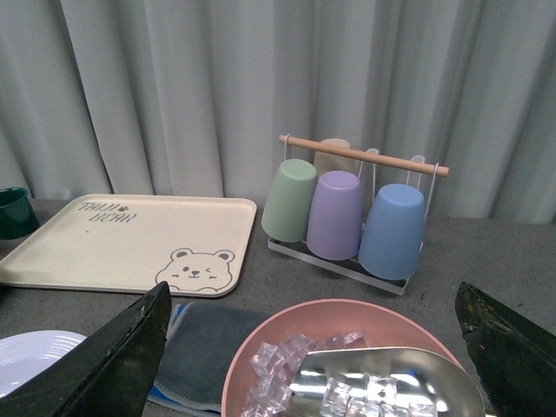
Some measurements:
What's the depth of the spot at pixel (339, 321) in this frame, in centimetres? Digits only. 35.3
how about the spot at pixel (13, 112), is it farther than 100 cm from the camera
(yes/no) no
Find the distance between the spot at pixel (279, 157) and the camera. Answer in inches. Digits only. 24.9
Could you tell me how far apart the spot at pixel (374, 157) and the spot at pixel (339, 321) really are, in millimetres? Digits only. 241
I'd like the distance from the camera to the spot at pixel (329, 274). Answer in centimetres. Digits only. 53.3
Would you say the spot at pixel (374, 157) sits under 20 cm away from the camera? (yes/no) no
